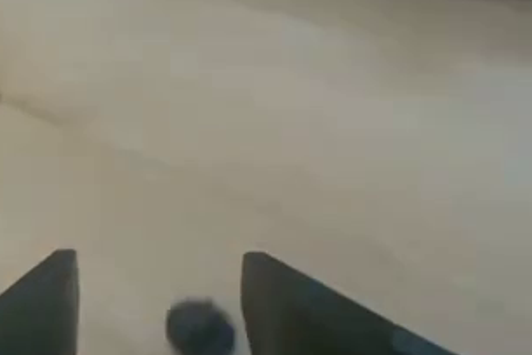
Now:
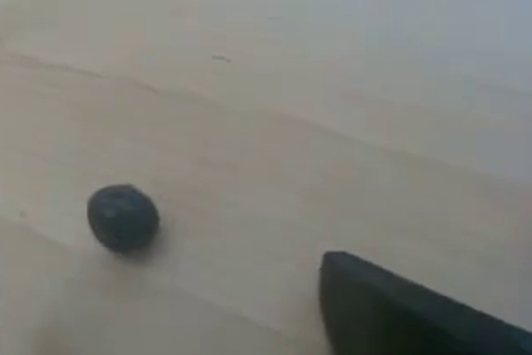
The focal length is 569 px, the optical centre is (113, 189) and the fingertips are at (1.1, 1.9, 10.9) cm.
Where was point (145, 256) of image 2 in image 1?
out of view
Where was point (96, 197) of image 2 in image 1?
[177, 309]
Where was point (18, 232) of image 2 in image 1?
[91, 324]
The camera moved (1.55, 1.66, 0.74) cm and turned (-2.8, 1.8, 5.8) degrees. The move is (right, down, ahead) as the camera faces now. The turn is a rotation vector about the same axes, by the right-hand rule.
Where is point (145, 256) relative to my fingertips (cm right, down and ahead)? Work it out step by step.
In image 1: out of view, so can't triangulate
Depth ≈ 12.1 cm
Right of the camera = (x - centre x) · depth / focal length = (145 - 113) · 12.1 / 569 = 0.7 cm
Down from the camera = (y - centre y) · depth / focal length = (256 - 189) · 12.1 / 569 = 1.4 cm
From the fingertips = (right, down, depth) - fingertips = (0.7, 1.4, 12.1) - (1.1, 1.9, 10.9) = (-0.4, -0.5, 1.2) cm
Between the fingers? maybe
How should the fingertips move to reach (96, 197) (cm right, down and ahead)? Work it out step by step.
In image 1: (177, 309)
Lens distortion: small
Corrected for the turn = (177, 309) rotated by (2.8, -1.8, -5.8) degrees = (169, 274)
Parallax in y = 274 - 197 = 77 px
Pixels from centre = 274 - 189 = 85 px
Depth = (focal length · move down - pixels from centre · move ahead) / parallax = (569 · 1.66 - 85 · 0.74) / 77 = (944.54 - 62.9) / 77 = 881.64 / 77 = 11.4 cm
Right of the camera = (x - centre x) · depth / focal length = (96 - 113) · 11.4 / 569 = -0.3 cm
Down from the camera = (y - centre y) · depth / focal length = (197 - 189) · 11.4 / 569 = 0.2 cm
From the fingertips = (right, down, depth) - fingertips = (-0.3, 0.2, 11.4) - (1.1, 1.9, 10.9) = (-1.4, -1.7, 0.5) cm
Between the fingers? maybe
